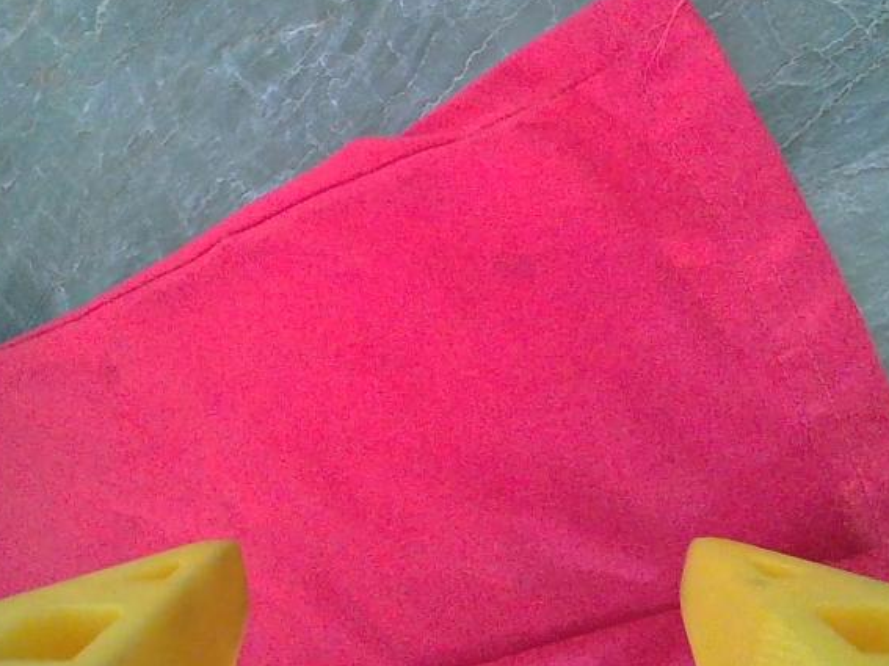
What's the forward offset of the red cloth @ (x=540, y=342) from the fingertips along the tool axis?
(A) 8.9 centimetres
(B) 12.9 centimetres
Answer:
(A) 8.9 centimetres
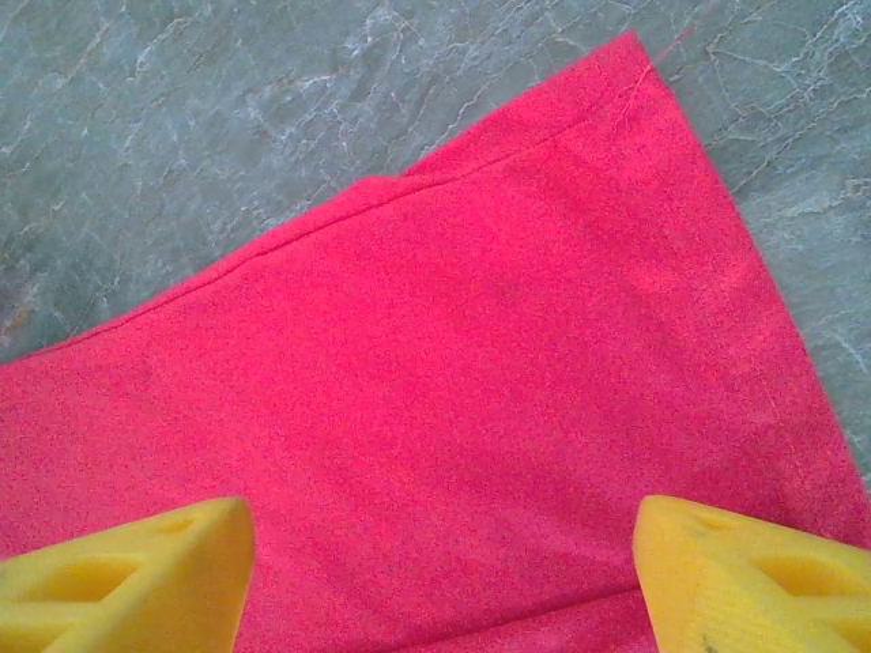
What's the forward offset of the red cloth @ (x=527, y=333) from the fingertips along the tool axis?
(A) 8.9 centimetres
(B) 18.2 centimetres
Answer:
(A) 8.9 centimetres
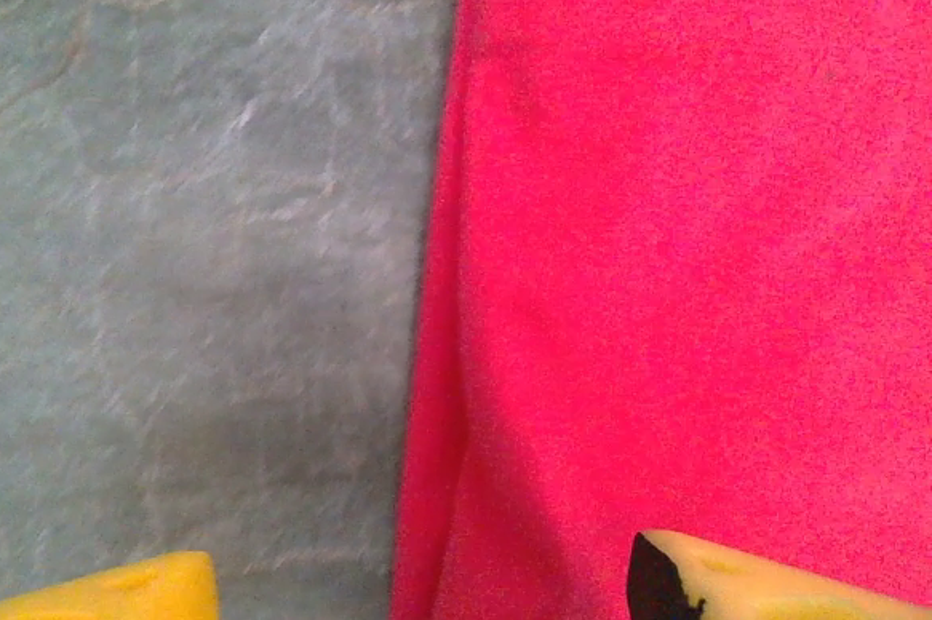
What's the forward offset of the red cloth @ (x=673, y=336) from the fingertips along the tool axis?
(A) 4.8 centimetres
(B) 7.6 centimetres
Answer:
(A) 4.8 centimetres
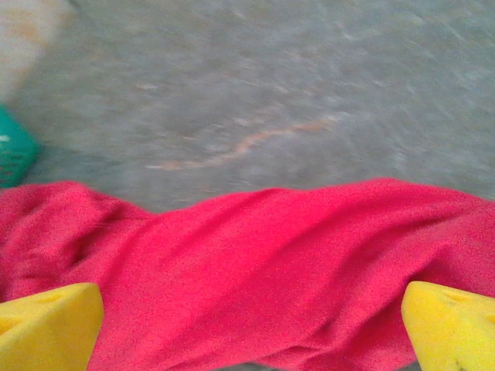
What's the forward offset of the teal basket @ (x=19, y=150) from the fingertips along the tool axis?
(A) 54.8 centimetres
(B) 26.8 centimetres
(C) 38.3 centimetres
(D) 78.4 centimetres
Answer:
(B) 26.8 centimetres
